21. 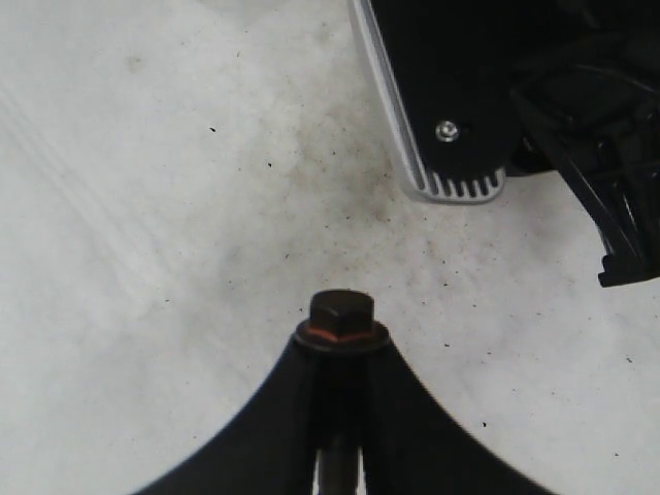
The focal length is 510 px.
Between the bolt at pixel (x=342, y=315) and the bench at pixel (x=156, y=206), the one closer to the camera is the bolt.
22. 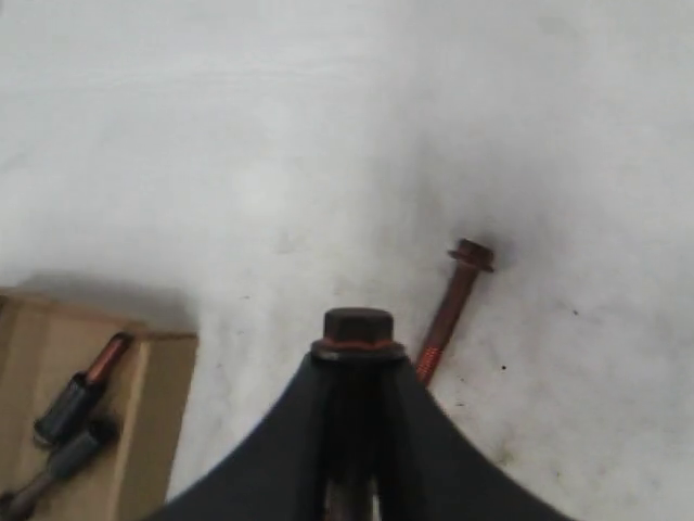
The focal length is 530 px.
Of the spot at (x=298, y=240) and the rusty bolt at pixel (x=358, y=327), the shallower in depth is the rusty bolt at pixel (x=358, y=327).
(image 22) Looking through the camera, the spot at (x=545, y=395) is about 0.196 m away.
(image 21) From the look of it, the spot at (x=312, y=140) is 0.259 m from the camera.
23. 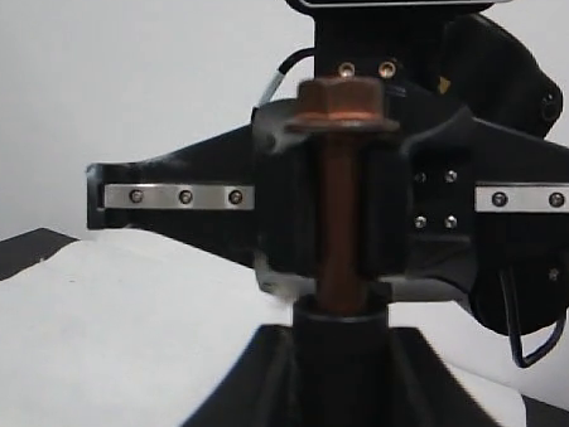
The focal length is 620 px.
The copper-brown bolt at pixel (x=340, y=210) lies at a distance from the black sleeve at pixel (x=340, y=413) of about 0.033 m.
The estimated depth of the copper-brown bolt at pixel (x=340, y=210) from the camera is 0.100 m.
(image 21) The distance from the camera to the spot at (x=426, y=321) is 0.247 m.
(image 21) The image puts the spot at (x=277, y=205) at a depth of 0.252 m.
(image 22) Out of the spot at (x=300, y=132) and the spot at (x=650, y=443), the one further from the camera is the spot at (x=300, y=132).
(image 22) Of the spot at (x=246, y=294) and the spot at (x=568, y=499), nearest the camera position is the spot at (x=568, y=499).
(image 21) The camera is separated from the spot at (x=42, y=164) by 0.249 m.
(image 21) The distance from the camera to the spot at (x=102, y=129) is 0.253 m.
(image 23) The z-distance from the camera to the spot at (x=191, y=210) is 0.179 m.
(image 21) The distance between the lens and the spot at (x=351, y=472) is 0.112 m.
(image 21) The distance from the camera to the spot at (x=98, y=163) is 0.250 m.
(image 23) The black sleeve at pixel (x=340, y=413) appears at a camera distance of 0.102 m.
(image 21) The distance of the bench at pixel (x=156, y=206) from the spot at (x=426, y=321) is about 0.143 m.
